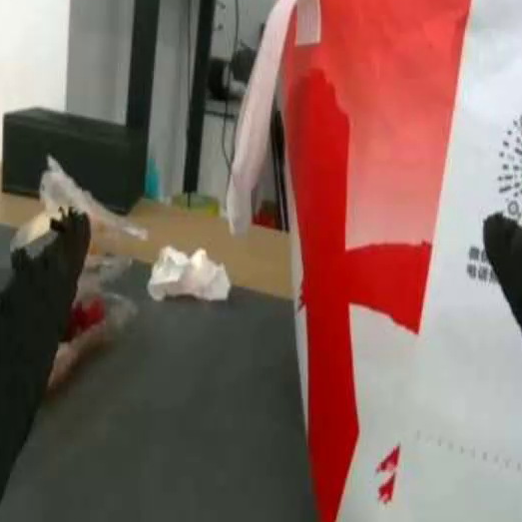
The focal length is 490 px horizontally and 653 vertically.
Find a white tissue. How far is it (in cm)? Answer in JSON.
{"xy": [181, 273], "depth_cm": 54.9}
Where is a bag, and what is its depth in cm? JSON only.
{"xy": [510, 49], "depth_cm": 21.0}
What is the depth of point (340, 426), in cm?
26.4
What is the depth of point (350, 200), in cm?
25.0
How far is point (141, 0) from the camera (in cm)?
95.3
